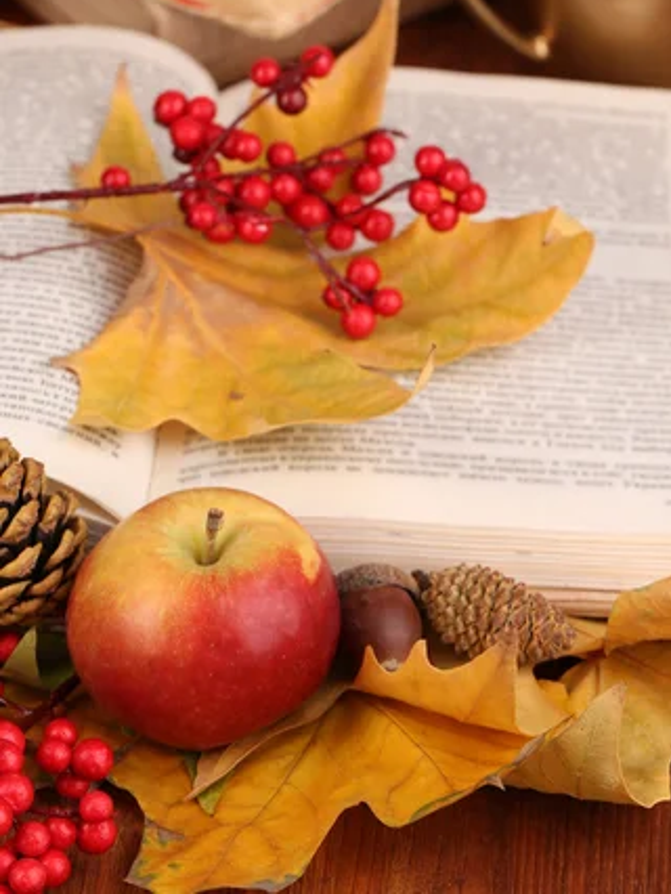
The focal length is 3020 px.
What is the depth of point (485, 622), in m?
0.664
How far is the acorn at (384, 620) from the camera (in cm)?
66.4
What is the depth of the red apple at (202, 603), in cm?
64.5
